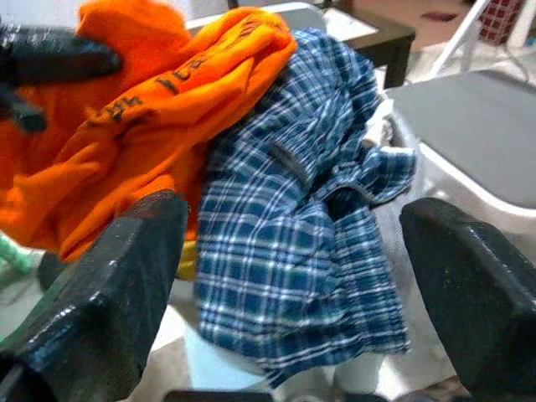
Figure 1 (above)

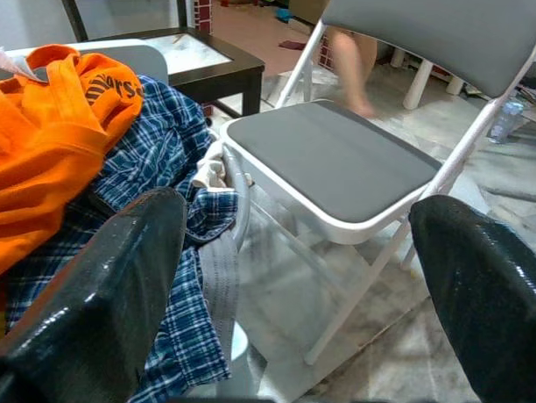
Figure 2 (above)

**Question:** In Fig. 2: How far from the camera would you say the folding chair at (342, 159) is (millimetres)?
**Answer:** 725 mm

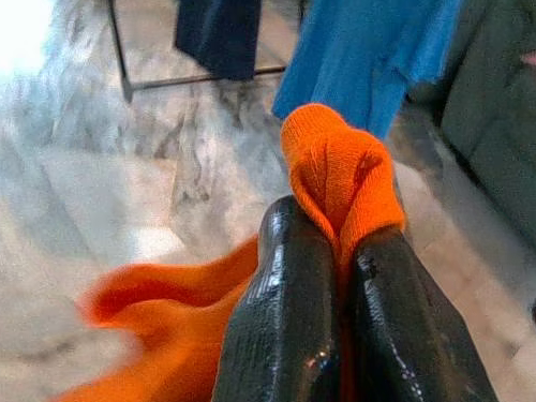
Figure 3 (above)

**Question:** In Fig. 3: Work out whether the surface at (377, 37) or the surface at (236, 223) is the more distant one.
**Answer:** The surface at (236, 223)

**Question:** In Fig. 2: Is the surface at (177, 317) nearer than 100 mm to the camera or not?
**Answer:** Nope

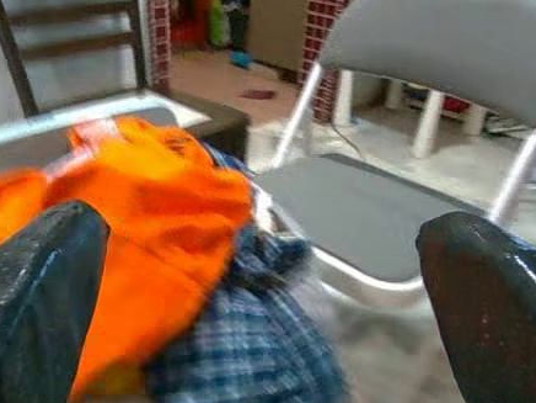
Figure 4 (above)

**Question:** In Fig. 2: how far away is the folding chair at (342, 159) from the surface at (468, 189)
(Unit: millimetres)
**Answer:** 883 mm

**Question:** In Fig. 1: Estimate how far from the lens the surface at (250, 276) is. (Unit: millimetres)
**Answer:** 205 mm

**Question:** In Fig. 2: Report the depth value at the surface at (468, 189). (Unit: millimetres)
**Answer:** 1352 mm

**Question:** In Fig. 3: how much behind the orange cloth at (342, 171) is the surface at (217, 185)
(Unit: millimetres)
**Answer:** 1000 mm

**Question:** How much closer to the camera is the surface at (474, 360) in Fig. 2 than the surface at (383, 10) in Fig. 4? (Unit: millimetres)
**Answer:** 891 mm

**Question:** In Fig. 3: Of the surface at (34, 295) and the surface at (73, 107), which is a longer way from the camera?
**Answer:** The surface at (73, 107)

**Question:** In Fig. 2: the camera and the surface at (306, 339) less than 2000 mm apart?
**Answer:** Yep

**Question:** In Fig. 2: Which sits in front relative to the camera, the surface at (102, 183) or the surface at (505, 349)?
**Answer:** The surface at (505, 349)

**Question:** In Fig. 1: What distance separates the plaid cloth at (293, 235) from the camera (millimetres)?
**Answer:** 211 mm

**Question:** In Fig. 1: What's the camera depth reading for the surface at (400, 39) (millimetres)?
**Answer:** 863 mm

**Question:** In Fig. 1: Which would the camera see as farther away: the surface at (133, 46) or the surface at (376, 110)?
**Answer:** The surface at (376, 110)

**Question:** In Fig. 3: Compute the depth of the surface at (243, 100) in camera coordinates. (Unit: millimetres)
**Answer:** 1289 mm

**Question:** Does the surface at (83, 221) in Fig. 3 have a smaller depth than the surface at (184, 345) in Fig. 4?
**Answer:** Nope

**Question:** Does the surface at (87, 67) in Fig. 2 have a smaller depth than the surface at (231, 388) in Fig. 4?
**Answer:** Nope

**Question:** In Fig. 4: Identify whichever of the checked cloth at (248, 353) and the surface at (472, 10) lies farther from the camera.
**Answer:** The surface at (472, 10)

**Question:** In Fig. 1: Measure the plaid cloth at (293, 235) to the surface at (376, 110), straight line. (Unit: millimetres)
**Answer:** 202 mm

